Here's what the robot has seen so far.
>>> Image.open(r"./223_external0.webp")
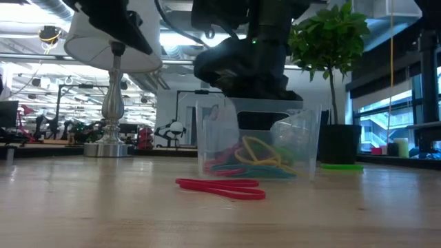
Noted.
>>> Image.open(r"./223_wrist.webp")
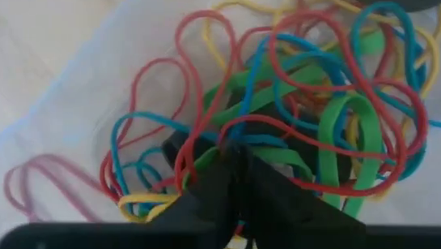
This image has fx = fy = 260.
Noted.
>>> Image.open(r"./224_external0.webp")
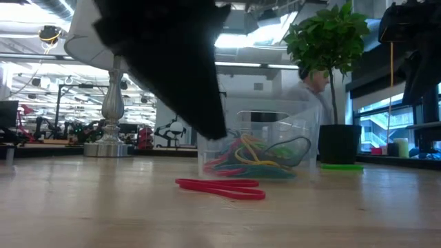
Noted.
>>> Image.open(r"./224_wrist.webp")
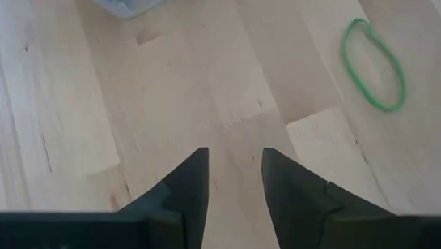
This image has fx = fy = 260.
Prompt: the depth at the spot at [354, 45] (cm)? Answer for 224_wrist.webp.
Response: 21.4

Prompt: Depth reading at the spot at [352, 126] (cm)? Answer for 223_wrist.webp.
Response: 10.8

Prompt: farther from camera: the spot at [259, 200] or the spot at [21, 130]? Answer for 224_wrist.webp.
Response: spot at [21, 130]

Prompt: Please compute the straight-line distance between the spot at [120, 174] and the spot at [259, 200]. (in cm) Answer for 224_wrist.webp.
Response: 11.8

